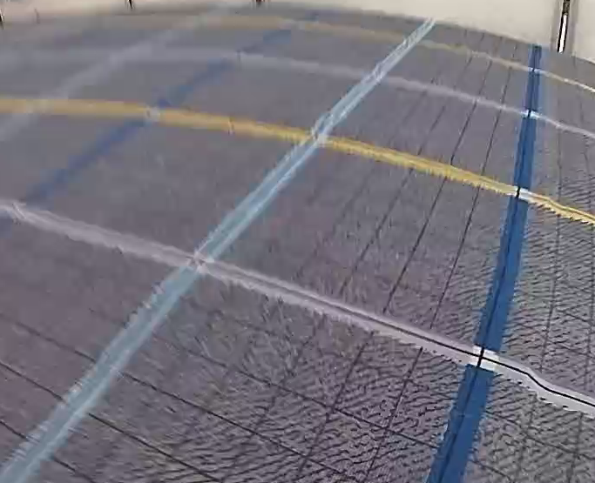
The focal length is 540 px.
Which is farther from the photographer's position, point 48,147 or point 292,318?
point 48,147

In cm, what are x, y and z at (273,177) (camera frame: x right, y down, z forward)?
(-1.0, -2.9, 24.5)

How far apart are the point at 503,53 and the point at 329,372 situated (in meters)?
0.382

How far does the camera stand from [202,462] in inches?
5.15

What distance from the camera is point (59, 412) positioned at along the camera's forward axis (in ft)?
0.467

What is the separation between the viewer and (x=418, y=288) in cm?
18.5

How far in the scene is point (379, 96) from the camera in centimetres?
32.5

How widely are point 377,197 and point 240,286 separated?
0.262 feet

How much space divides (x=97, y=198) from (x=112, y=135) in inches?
2.78

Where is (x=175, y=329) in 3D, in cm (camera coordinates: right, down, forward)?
(-3.9, 2.8, 17.0)

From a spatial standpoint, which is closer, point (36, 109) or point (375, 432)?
point (375, 432)

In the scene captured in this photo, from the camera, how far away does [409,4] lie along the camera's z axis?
786mm

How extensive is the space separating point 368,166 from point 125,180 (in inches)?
4.52

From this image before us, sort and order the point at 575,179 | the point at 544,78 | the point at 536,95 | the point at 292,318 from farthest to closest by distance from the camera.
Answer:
the point at 544,78, the point at 536,95, the point at 575,179, the point at 292,318

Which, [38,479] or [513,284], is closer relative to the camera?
[38,479]

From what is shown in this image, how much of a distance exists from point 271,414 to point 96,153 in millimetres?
191

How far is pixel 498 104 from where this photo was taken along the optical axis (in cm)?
32.6

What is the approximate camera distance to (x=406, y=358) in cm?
16.0

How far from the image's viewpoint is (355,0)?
818 mm

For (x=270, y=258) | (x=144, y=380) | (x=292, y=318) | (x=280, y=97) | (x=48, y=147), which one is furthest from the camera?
(x=280, y=97)

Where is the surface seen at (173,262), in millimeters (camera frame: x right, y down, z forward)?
(-46, 7, 197)

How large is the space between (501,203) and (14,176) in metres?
0.245

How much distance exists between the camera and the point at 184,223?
218 millimetres
